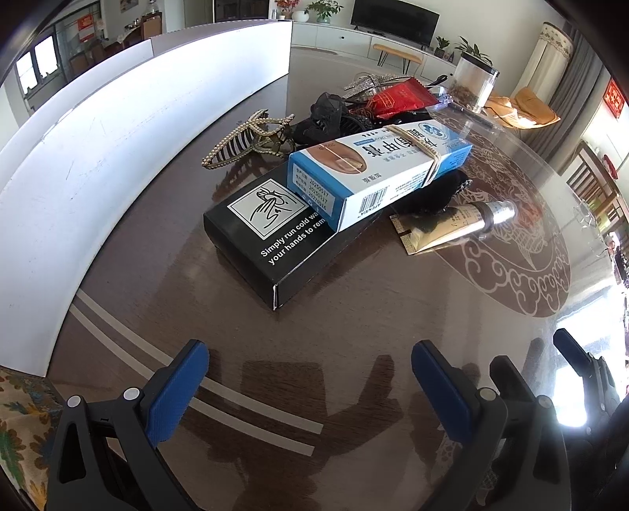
Input: Work out which of the spot at x=461, y=193 and the spot at x=171, y=231 is closer to the camera.
Output: the spot at x=171, y=231
Input: From the camera's point of view, is the spot at x=273, y=368 or the spot at x=464, y=316 farther away?
Output: the spot at x=464, y=316
Input: Estimate depth: the spot at x=336, y=141.
Output: ~11.0 cm
Input: Work out how far the spot at x=171, y=87 is from the camera's viewpoint.
Output: ~12.3 cm
Input: What distance is there between the spot at x=336, y=141 and the spot at x=273, y=368?
Output: ~11.9 cm
Input: Tell me the distance from the viewpoint to the spot at x=147, y=344.
Output: ~10.9 cm
